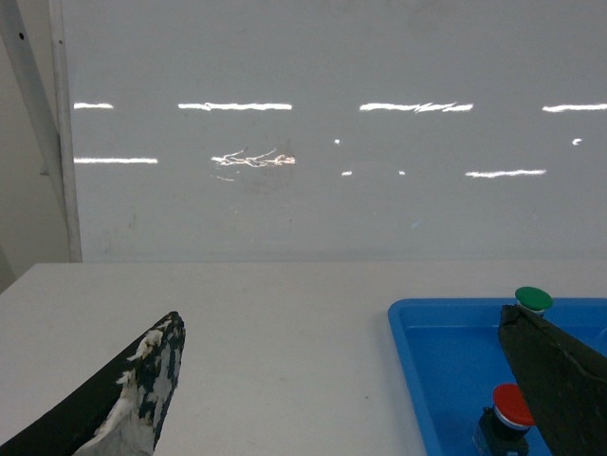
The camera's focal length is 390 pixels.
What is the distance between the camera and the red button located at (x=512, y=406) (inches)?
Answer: About 12.3 in.
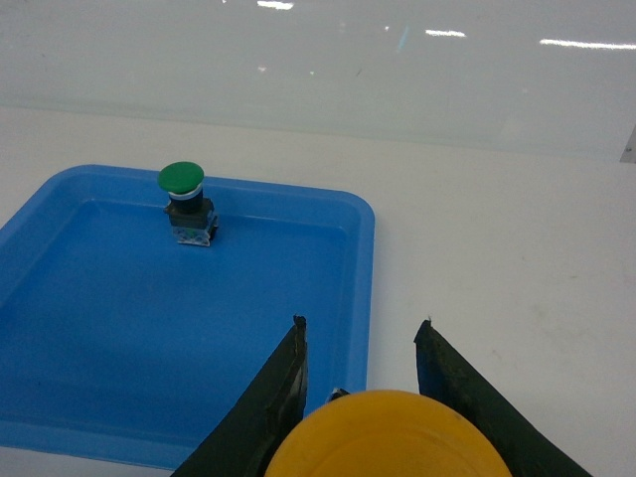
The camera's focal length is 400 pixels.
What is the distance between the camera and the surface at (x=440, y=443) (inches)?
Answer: About 2.4 in.
